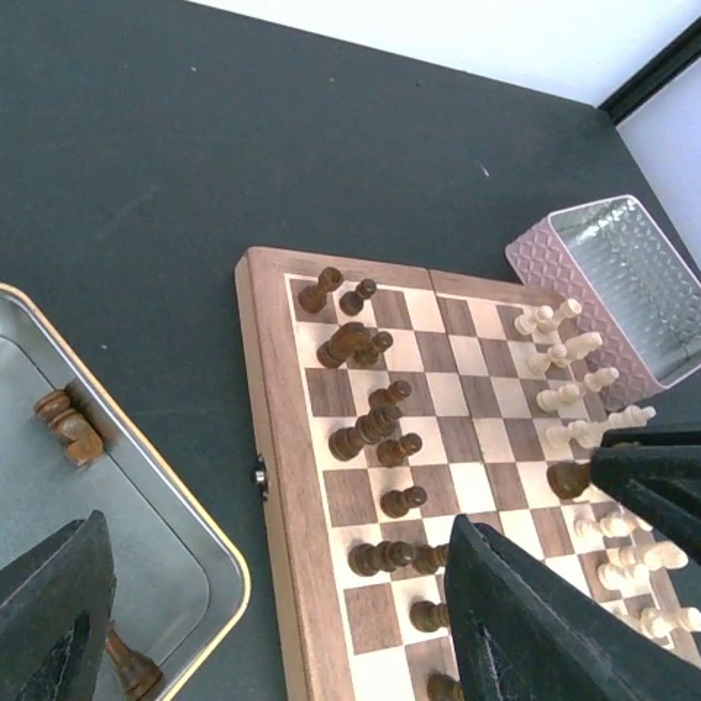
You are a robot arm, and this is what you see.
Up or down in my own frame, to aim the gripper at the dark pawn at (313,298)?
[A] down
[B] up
[A] down
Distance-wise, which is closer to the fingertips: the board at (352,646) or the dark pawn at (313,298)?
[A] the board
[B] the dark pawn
[A] the board
